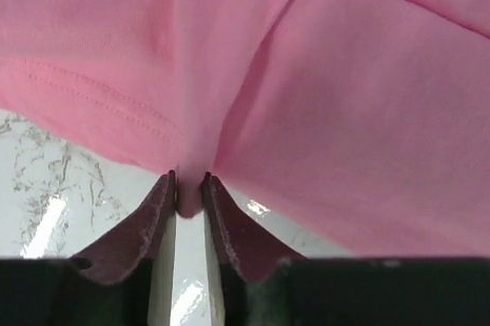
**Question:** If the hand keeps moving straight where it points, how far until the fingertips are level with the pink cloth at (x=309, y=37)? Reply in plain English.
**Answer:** The gripper's remaining advance to be level with the pink cloth at (x=309, y=37) is 0.031 meters.

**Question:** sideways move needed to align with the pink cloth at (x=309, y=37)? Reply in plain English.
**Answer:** The lateral offset of the pink cloth at (x=309, y=37) from the gripper fingertips is 0.041 meters right.

